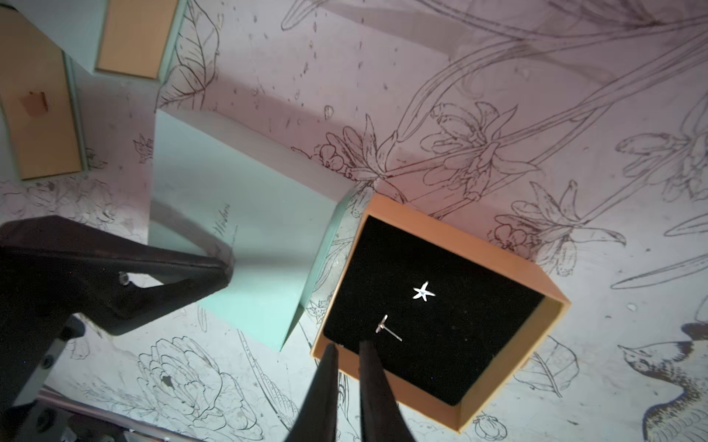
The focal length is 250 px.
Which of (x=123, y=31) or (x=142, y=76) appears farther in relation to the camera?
(x=142, y=76)

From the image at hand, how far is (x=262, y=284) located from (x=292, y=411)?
0.146 meters

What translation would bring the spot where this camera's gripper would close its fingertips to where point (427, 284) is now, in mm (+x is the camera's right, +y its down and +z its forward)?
(39, -19, 27)

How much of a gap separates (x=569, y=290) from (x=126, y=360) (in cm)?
37.3

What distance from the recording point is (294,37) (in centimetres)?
12.2

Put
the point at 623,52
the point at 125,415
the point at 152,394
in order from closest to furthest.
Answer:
the point at 623,52 < the point at 152,394 < the point at 125,415

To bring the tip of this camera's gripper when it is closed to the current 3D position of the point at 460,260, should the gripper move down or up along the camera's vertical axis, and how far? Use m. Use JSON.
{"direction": "up", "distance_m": 0.031}

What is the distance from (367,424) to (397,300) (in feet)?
0.230

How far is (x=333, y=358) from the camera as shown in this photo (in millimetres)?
84

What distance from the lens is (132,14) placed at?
0.371 feet

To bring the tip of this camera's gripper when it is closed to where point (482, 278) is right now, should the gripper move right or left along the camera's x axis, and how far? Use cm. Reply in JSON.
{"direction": "right", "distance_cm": 6.1}

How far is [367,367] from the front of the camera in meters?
0.080

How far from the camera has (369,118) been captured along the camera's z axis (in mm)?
124

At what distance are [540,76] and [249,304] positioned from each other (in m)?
0.168

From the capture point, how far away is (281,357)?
192mm

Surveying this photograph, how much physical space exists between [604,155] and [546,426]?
0.496ft

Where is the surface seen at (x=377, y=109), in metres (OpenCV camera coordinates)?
(0.014, -0.049, 0.122)

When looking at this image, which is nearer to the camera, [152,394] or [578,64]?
[578,64]

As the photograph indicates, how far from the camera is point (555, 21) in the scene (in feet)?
0.316

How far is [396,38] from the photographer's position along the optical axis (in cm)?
11.1

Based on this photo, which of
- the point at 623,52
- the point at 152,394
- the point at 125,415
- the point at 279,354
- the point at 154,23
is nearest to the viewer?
the point at 623,52

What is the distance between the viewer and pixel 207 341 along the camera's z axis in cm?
21.0

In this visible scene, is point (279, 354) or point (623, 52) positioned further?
point (279, 354)

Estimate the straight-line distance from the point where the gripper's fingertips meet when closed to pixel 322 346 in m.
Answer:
0.060

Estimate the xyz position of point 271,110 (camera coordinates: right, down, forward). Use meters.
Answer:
(-0.041, -0.054, 0.135)

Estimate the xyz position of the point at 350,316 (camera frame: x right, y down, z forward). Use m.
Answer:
(0.001, 0.053, 0.141)
